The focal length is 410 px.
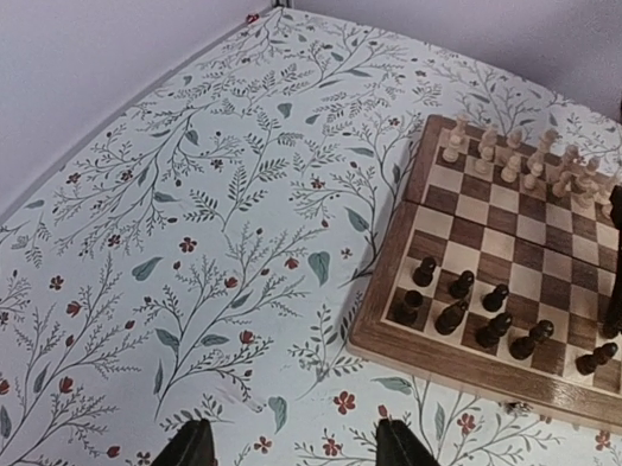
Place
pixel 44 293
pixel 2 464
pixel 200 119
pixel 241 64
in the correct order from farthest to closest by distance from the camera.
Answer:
pixel 241 64 → pixel 200 119 → pixel 44 293 → pixel 2 464

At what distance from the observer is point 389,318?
11.69 inches

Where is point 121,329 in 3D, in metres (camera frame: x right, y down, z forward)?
(-0.163, 0.083, 0.317)

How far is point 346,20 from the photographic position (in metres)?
0.697

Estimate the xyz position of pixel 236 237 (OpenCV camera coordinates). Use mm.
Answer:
(-69, 4, 372)

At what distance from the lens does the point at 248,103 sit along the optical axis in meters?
0.492

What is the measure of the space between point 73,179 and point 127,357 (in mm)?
247

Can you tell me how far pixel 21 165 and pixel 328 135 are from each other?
384 millimetres

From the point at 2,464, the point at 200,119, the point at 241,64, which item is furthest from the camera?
the point at 241,64

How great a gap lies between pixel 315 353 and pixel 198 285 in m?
0.118

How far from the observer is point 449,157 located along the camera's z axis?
390 mm

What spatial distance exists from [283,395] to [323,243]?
0.142m

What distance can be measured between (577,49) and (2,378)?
846 mm

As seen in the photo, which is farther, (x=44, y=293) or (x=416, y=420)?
(x=44, y=293)

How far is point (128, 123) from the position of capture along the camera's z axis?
1.575 ft

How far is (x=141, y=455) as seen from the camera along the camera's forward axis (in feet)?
0.839

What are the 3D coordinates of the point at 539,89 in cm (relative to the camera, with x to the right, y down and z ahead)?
(34.8, -21.7, 52.3)

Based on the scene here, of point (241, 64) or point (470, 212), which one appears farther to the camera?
point (241, 64)

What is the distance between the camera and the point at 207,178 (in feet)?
1.367

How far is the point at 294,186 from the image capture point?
0.408 metres

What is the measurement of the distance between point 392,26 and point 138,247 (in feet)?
1.893

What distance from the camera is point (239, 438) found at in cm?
26.8

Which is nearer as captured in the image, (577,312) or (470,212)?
(577,312)
